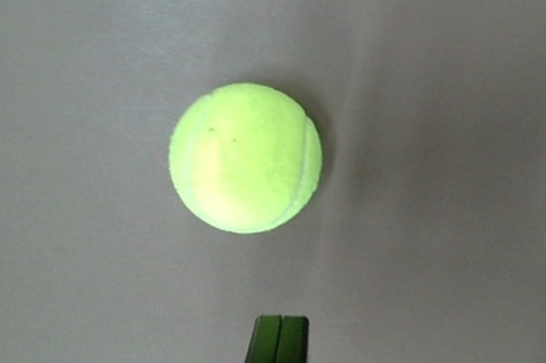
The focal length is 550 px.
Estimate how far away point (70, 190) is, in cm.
26.9
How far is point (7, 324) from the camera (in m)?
0.28
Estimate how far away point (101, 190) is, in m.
0.27
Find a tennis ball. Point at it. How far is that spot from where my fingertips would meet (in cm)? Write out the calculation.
Where the fingertips would meet: at (280, 347), depth ≈ 16.4 cm
Tennis ball: at (246, 153), depth ≈ 20.8 cm
Forward = object depth - fingertip depth = 20.8 - 16.4 = 4.4 cm
Right of the fingertips ≈ -1.6 cm
Down from the fingertips ≈ -5.7 cm
Total distance = √(forward² + right² + down²) = √(4.4² + (-1.6)² + (-5.7)²) = 7.4 cm
